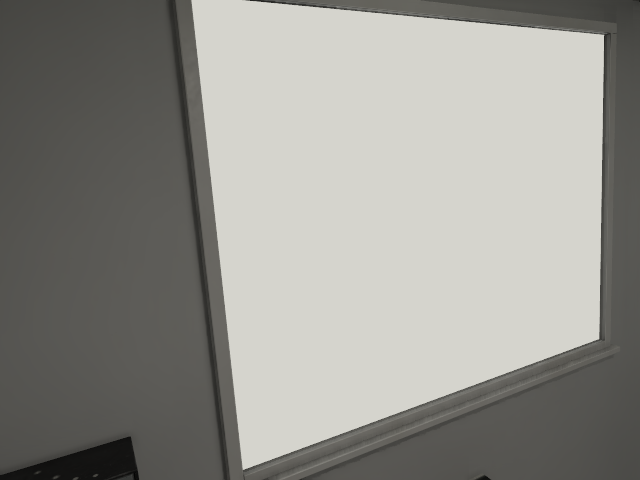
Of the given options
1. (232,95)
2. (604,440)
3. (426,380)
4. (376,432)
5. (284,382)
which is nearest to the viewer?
(232,95)

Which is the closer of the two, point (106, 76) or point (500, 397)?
point (106, 76)

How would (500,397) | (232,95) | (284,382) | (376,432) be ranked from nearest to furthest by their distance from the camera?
(232,95), (284,382), (376,432), (500,397)

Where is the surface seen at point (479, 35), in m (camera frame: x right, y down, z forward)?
(0.539, -0.692, 1.580)

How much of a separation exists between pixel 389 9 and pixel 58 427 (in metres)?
1.425

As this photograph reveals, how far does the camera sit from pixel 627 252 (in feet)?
6.937

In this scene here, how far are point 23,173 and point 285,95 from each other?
664 mm

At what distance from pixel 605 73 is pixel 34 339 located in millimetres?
2183

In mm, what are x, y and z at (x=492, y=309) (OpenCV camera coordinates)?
(643, 259, 1742)

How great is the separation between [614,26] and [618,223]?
815mm

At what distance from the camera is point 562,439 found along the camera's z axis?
6.670 feet

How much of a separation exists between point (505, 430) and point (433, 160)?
112.6 cm

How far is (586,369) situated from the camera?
6.764 ft

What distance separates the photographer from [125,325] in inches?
45.81

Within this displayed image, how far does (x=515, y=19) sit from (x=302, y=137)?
2.987ft

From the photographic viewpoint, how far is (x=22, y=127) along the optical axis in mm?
1025

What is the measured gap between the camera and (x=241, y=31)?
1.214m

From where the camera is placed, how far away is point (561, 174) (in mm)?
1843

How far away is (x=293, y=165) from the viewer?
4.324 feet

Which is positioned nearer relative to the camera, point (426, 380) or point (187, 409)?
point (187, 409)

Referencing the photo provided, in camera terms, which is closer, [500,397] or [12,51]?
[12,51]

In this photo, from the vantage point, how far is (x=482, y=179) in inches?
65.08

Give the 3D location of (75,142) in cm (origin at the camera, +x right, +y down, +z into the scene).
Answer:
(-56.2, -22.4, 107.4)
